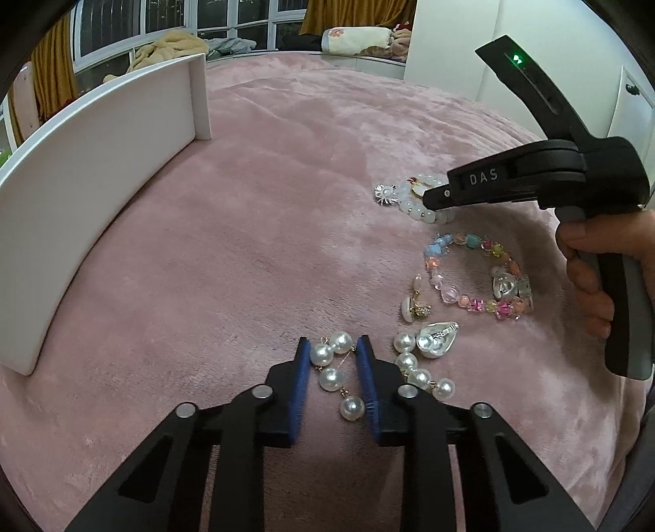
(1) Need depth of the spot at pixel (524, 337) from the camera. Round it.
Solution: Along the camera's viewing axis, the spot at pixel (524, 337) is 12 centimeters out.
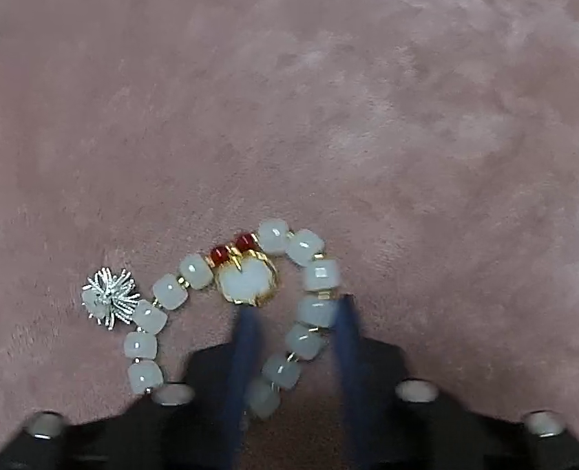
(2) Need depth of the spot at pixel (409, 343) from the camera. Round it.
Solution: Along the camera's viewing axis, the spot at pixel (409, 343) is 10 centimeters out.
